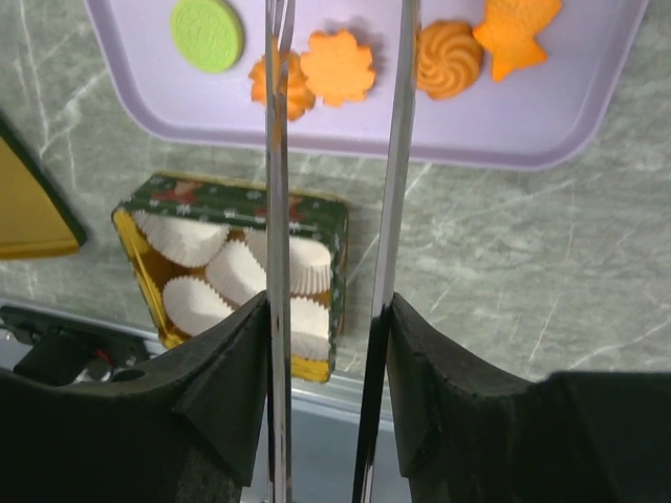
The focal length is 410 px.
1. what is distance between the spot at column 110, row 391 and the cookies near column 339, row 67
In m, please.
0.219 m
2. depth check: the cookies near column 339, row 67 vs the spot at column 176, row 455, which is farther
the cookies near column 339, row 67
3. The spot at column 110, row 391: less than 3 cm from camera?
no
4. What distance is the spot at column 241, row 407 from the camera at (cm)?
10.0 cm
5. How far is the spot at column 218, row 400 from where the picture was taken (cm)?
8.3 cm
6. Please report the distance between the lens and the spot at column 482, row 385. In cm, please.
6.9 cm
